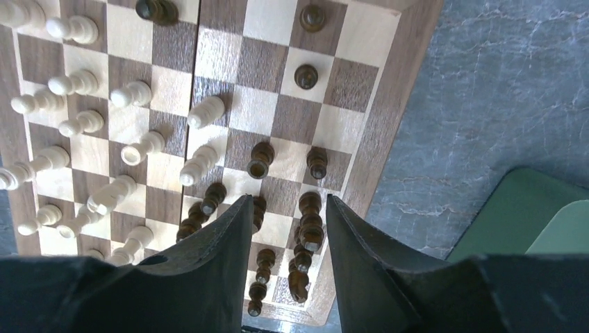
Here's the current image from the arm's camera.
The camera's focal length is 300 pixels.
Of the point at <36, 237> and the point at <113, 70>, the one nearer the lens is the point at <113, 70>.
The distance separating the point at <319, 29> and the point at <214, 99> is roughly 3.1 in.
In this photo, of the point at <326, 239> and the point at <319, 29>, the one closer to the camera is the point at <319, 29>.
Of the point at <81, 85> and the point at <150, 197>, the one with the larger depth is the point at <150, 197>.
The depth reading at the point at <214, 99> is 7.7 in.
